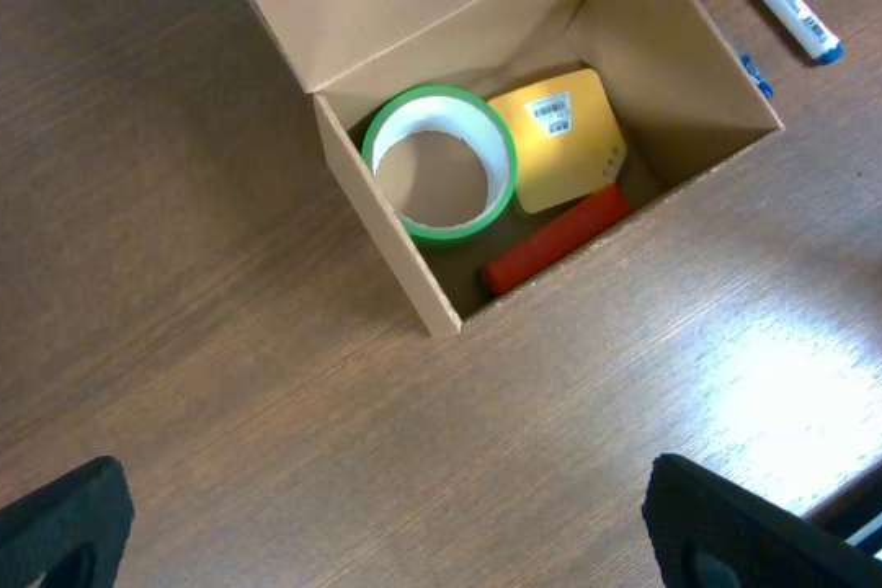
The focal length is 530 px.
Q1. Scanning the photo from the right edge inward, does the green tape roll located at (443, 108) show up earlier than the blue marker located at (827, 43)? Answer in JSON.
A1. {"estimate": "no"}

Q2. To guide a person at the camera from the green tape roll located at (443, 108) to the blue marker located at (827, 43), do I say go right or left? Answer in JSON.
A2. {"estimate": "right"}

